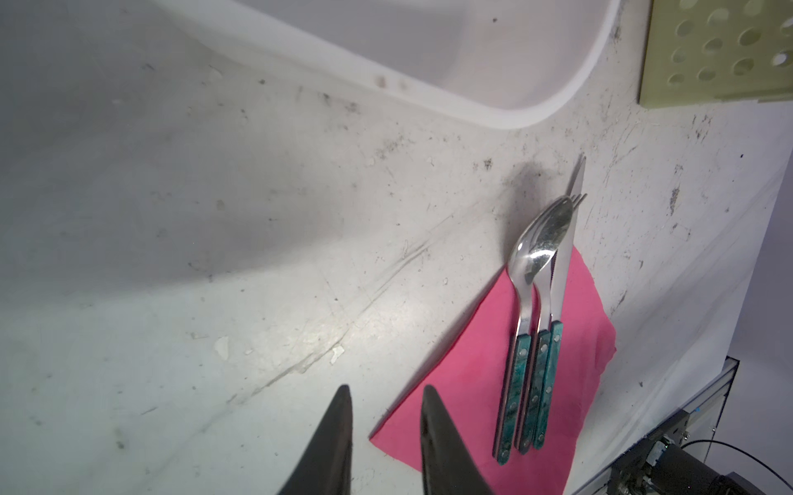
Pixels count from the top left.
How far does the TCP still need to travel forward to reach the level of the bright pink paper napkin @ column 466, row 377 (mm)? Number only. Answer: 76
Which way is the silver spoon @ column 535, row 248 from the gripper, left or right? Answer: right
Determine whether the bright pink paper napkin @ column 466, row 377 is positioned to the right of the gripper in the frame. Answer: yes
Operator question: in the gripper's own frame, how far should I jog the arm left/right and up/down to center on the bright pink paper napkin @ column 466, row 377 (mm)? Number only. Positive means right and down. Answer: [57, 82]
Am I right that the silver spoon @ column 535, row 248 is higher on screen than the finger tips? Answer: yes
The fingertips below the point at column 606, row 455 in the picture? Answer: no
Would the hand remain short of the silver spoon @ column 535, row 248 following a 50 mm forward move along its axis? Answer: yes
